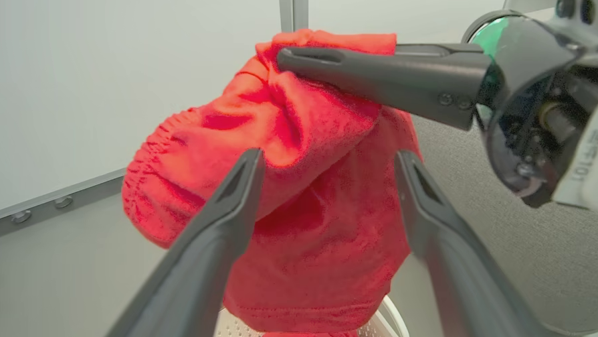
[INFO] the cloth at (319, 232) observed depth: 15.2 cm
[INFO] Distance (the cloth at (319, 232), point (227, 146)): 6.2 cm
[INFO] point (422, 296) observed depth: 61.2 cm
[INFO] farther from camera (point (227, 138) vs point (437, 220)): Point (227, 138)
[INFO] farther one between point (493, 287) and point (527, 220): Point (527, 220)
